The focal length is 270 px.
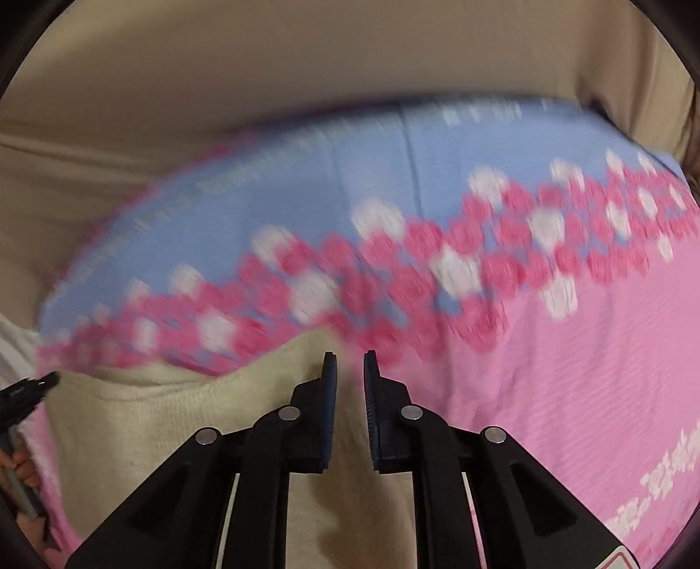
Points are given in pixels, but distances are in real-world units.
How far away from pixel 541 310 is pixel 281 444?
0.19 meters

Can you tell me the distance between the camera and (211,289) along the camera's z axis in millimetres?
220

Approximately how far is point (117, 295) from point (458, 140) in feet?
1.40

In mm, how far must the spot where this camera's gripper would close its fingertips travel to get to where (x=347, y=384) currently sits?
44

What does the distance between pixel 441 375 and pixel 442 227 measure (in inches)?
4.39

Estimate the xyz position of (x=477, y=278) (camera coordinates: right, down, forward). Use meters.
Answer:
(0.092, -0.012, 0.181)

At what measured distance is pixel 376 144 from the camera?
234mm

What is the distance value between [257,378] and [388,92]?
309 mm

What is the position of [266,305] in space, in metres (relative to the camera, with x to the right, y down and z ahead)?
(-0.065, 0.009, 0.204)

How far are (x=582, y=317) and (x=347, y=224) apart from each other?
8.14 inches

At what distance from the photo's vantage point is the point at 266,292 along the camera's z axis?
20.9 cm

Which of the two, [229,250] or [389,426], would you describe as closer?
[389,426]

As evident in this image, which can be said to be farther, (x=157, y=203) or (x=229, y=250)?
(x=157, y=203)

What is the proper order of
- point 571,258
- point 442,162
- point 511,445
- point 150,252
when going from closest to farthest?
1. point 511,445
2. point 571,258
3. point 442,162
4. point 150,252

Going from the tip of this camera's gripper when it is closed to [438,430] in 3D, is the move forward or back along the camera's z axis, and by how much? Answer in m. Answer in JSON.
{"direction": "back", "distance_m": 0.062}

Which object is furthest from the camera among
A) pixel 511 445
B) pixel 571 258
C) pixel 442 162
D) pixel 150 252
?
pixel 150 252

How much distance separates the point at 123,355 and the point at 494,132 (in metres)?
0.46

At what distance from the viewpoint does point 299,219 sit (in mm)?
225

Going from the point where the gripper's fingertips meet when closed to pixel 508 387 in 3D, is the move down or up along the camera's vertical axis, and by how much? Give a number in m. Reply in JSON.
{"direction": "down", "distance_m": 0.025}

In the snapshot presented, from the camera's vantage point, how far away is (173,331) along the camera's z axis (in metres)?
0.21

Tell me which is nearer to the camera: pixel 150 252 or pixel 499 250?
pixel 499 250

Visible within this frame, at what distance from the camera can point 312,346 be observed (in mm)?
179

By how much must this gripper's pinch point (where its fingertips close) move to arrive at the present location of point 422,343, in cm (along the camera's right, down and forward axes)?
(4.7, -0.4, 4.4)

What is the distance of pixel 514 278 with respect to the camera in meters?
0.17

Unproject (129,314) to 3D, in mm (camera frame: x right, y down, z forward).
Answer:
(-249, 23, 229)

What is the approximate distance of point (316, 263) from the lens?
0.21m

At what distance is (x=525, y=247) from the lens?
0.18 m
